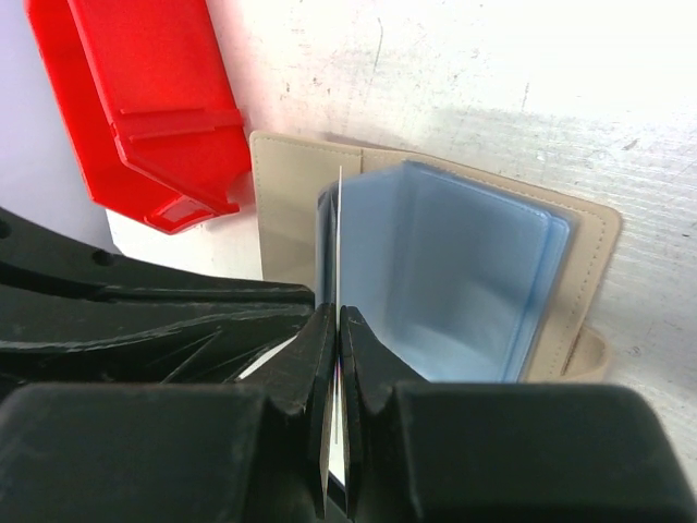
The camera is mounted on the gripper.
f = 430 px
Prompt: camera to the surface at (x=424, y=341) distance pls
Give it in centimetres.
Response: Estimated at 19.5 cm.

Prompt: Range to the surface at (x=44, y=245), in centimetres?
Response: About 14.5 cm.

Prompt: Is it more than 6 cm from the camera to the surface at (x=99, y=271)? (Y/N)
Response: Y.

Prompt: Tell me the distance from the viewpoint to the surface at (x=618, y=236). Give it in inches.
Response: 5.1 in from the camera.

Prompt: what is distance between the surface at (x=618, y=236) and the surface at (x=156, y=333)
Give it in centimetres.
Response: Estimated: 15.3 cm.

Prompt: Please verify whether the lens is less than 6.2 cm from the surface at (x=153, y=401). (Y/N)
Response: Y.

